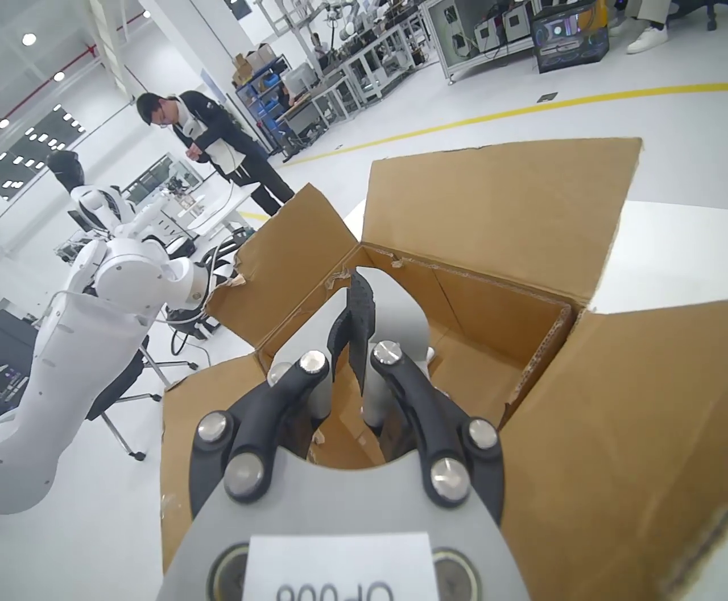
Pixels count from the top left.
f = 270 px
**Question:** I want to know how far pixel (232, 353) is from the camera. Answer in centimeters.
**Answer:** Pixel (232, 353) lies at roughly 191.4 cm from the camera.

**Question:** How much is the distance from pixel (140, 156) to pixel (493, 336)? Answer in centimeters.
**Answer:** Going straight from pixel (140, 156) to pixel (493, 336) covers 735.6 cm.

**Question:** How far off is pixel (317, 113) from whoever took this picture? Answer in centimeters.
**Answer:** Looking through the camera, pixel (317, 113) is about 471.8 cm away.

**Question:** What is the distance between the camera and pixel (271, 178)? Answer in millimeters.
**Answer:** From where the picture was taken, pixel (271, 178) is about 2249 mm away.

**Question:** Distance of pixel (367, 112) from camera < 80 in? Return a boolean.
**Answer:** false

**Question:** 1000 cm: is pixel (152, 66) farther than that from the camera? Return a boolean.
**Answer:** false

